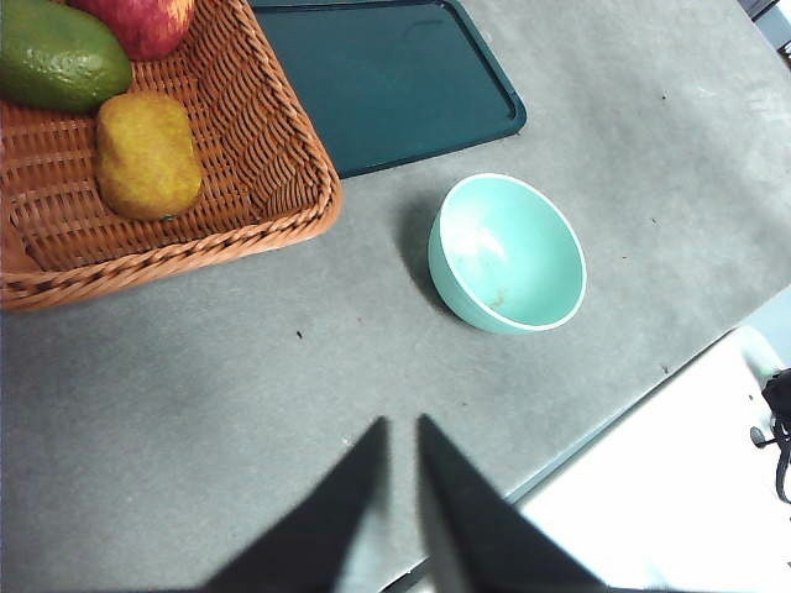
What tool-frame translation puts the tip on the woven wicker basket at (267, 204)? I need it in inches. Leave out the unit. Use signs: + is right and down and forward.
=> -3.5, +0.0, +9.9
The green fruit at (56, 54): how far in front of the fingers, along the direction the hand points? I need it in inches. Leave out the unit.
=> 8.4
Distance and direction, both horizontal and vertical, from the gripper's aim to the green fruit at (56, 54)? I need it in inches. Leave out the unit. Use signs: + is right and down.
=> -7.2, -3.4
